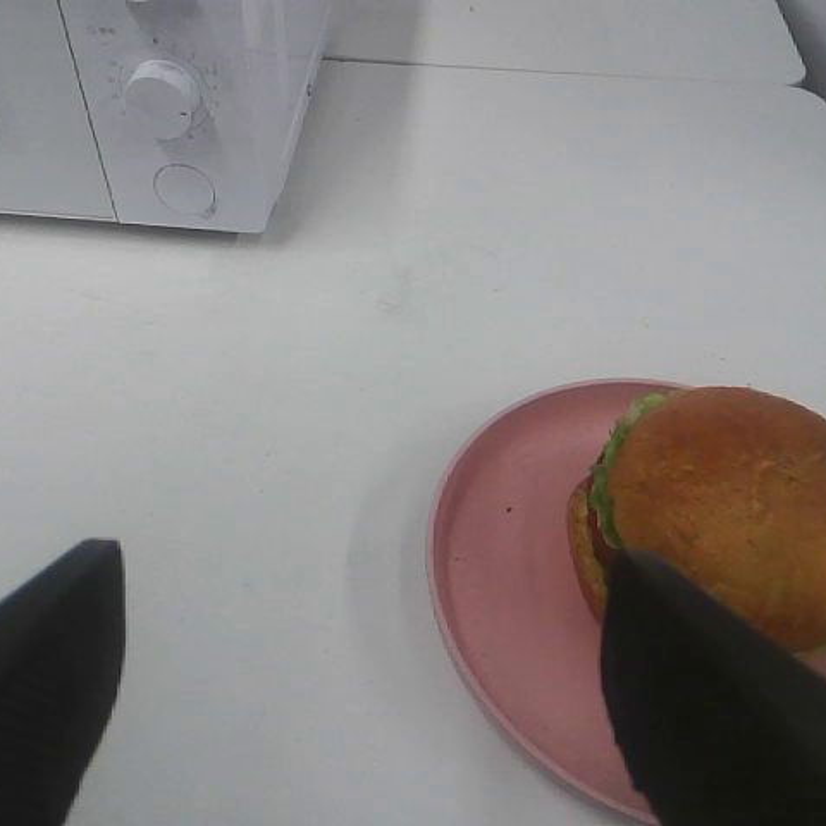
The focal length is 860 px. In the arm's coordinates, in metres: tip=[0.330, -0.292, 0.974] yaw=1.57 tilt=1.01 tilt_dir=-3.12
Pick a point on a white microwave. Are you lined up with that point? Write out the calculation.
White microwave: at (83, 102)
Going straight down, the gripper lands: below the picture
Error right in the picture: about -0.155 m
Error up in the picture: about 0.357 m
Picture right, in the arm's axes = (cos(yaw), sin(yaw)) = (cos(1.57), sin(1.57)) = (0.001, 1.000)
Picture up, in the arm's axes = (-sin(yaw), cos(yaw)) = (-1.000, 0.001)
Move = error right * picture right + error up * picture up = -0.155 * (0.001, 1.000) + 0.357 * (-1.000, 0.001) = (-0.357, -0.155) m
New position = tip + move = (0.330, -0.292) + (-0.357, -0.155) = (-0.027, -0.447) m
Distance to move = sqrt((-0.357)^2 + (-0.155)^2) = 0.389 m
Lined up (within 0.02 m)? 0.389 >= 0.02, so no
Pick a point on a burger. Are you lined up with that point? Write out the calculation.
Burger: at (735, 508)
Going straight down, the gripper lands: below the picture
Error right in the picture: about 0.119 m
Error up in the picture: about 0.089 m
Picture right, in the arm's axes = (cos(yaw), sin(yaw)) = (cos(1.57), sin(1.57)) = (0.001, 1.000)
Picture up, in the arm's axes = (-sin(yaw), cos(yaw)) = (-1.000, 0.001)
Move = error right * picture right + error up * picture up = 0.119 * (0.001, 1.000) + 0.089 * (-1.000, 0.001) = (-0.089, 0.119) m
New position = tip + move = (0.330, -0.292) + (-0.089, 0.119) = (0.241, -0.173) m
Distance to move = sqrt((-0.089)^2 + 0.119^2) = 0.149 m
Lined up (within 0.02 m)? 0.149 >= 0.02, so no
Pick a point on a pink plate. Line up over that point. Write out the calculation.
Pink plate: at (503, 532)
Going straight down, the gripper lands: below the picture
Error right in the picture: about 0.058 m
Error up in the picture: about 0.132 m
Picture right, in the arm's axes = (cos(yaw), sin(yaw)) = (cos(1.57), sin(1.57)) = (0.001, 1.000)
Picture up, in the arm's axes = (-sin(yaw), cos(yaw)) = (-1.000, 0.001)
Move = error right * picture right + error up * picture up = 0.058 * (0.001, 1.000) + 0.132 * (-1.000, 0.001) = (-0.132, 0.058) m
New position = tip + move = (0.330, -0.292) + (-0.132, 0.058) = (0.198, -0.234) m
Distance to move = sqrt((-0.132)^2 + 0.058^2) = 0.144 m
Lined up already (within 0.02 m)? 0.144 >= 0.02, so no
